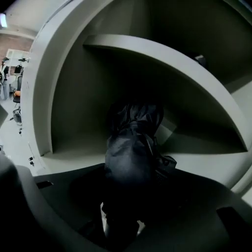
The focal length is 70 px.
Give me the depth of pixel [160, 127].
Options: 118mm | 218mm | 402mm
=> 402mm
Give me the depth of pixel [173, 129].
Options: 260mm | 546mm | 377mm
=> 377mm
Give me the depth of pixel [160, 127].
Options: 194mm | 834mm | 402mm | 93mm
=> 402mm
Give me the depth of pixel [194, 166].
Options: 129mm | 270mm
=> 129mm
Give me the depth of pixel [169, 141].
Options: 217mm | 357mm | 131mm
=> 357mm
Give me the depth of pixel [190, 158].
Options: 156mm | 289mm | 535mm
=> 156mm
